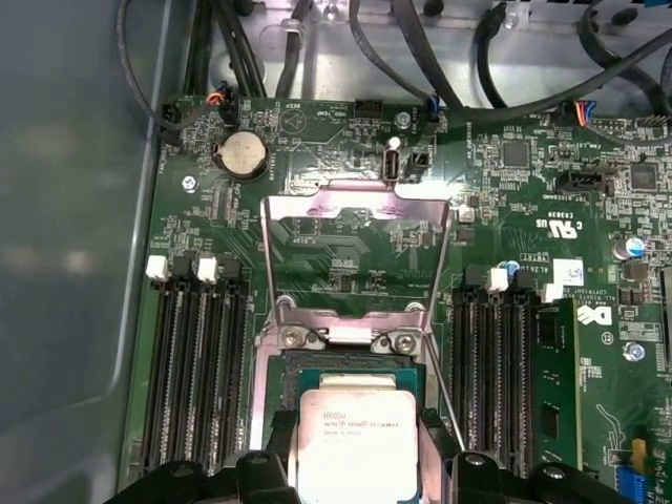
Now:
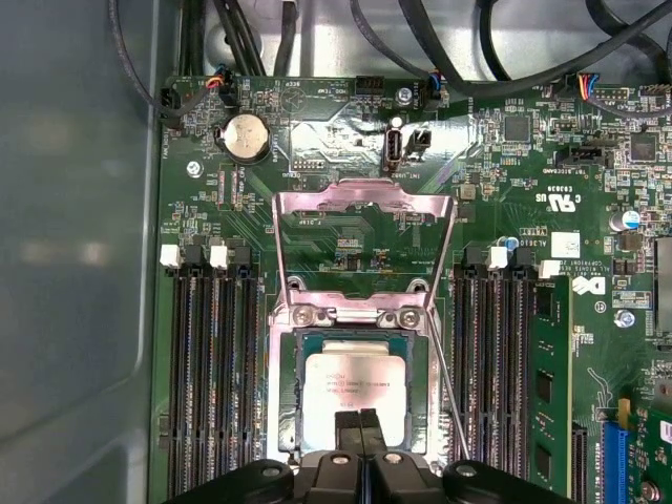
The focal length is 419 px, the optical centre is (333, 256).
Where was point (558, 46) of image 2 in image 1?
[553, 81]
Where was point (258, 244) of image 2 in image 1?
[250, 261]
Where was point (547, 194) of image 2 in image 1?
[548, 220]
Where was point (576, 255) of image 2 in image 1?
[580, 283]
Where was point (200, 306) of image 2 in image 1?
[185, 323]
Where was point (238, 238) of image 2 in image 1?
[230, 255]
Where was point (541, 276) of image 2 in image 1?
[543, 301]
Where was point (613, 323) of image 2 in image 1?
[622, 357]
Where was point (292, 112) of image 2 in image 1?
[291, 133]
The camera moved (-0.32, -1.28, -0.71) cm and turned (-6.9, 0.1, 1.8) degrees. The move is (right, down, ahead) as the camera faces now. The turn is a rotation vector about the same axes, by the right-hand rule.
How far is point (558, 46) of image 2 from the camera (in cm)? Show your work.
In image 1: (553, 81)
Lens distortion: small
Corrected for the turn = (553, 81) rotated by (6.9, -0.1, -1.8) degrees = (559, 11)
Shift in y = 11 - 46 = -35 px
Pixels from centre = 11 - 256 = -245 px
Depth = (focal length * move down - pixels from centre * move ahead) / shift = (419 * (-1.28) - (-245) * (-0.71)) / (-35) = (-536.32 - 173.95) / (-35) = -710.27 / (-35) = 20.3 cm
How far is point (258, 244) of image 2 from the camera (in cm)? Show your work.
In image 1: (250, 261)
Lens distortion: small
Corrected for the turn = (250, 261) rotated by (6.9, -0.1, -1.8) degrees = (248, 213)
Shift in y = 213 - 244 = -31 px
Pixels from centre = 213 - 256 = -43 px
Depth = (focal length * move down - pixels from centre * move ahead) / shift = (419 * (-1.28) - (-43) * (-0.71)) / (-31) = (-536.32 - 30.53) / (-31) = -566.85 / (-31) = 18.3 cm
